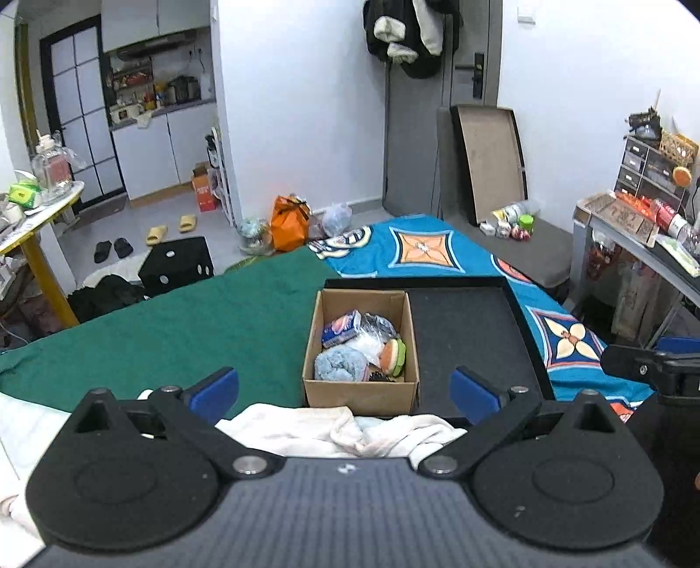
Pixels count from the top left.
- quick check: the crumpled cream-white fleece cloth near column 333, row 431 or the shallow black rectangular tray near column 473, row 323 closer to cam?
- The crumpled cream-white fleece cloth is in front.
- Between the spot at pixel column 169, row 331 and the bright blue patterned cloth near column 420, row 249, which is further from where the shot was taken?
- It's the bright blue patterned cloth near column 420, row 249.
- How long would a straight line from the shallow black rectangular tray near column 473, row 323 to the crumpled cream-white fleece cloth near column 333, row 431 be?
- Just about 372 mm.
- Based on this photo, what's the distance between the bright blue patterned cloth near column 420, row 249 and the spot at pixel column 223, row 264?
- Roughly 1139 mm in a straight line.
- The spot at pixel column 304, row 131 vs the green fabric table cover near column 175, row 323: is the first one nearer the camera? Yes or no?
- No
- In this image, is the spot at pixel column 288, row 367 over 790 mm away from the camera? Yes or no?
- No
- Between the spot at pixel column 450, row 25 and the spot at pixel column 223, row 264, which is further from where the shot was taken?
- The spot at pixel column 223, row 264 is further.
